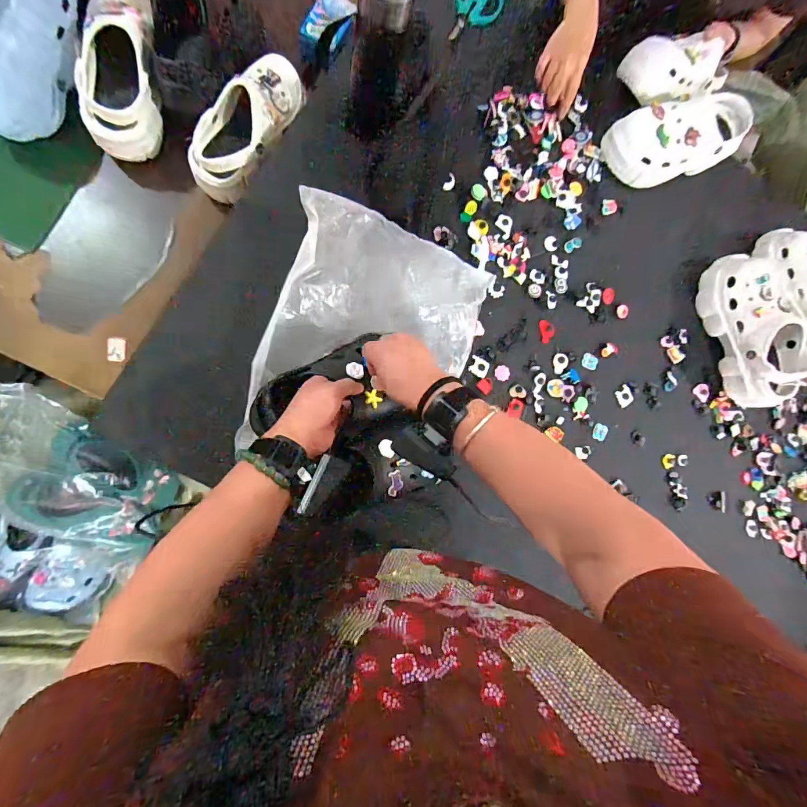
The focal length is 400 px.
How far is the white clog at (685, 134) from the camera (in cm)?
69.4
